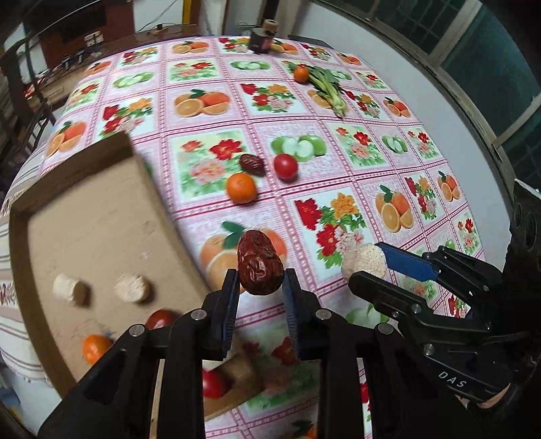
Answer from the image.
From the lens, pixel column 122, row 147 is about 20.5 cm away.
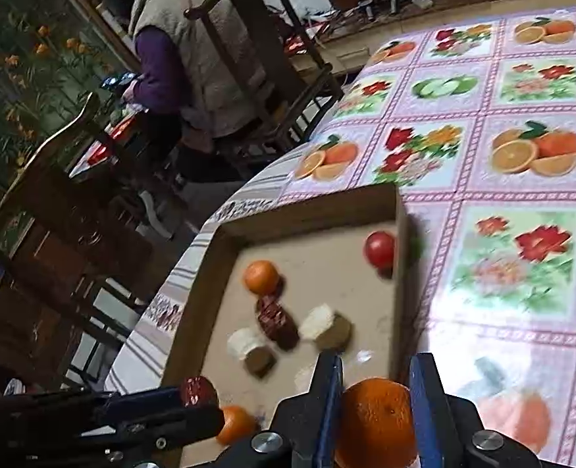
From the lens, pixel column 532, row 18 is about 44.3 cm away.
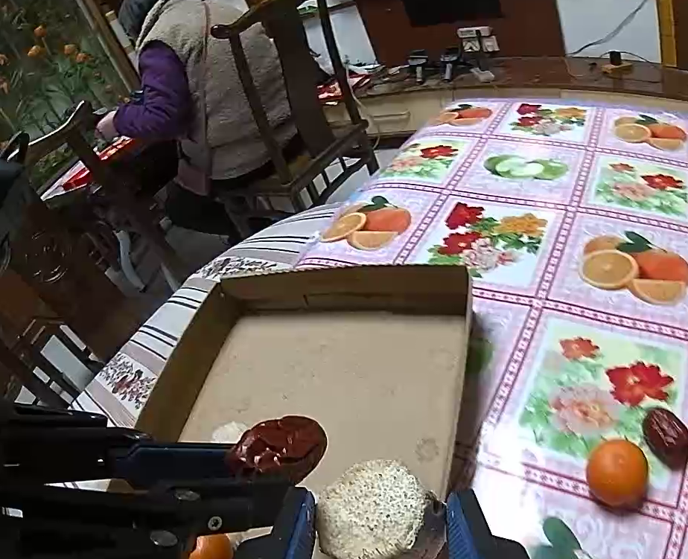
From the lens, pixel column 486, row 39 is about 212.6 cm away.
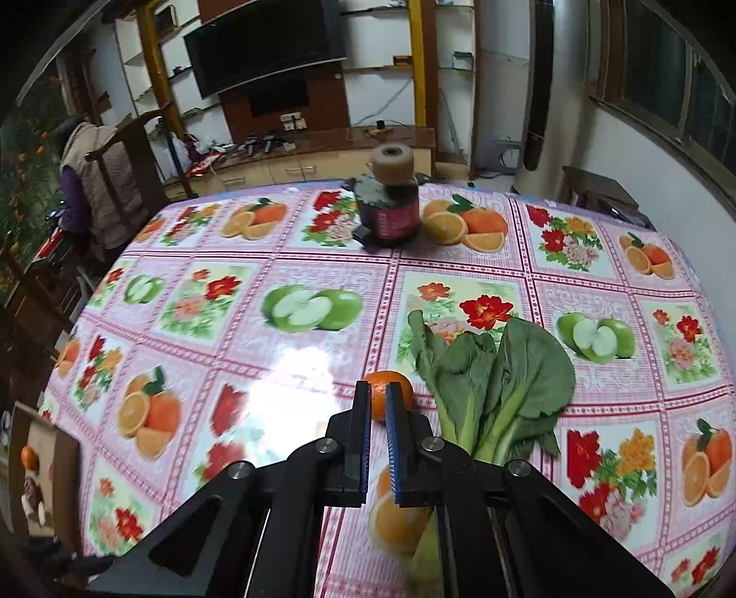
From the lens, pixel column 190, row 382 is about 18.9 cm away.
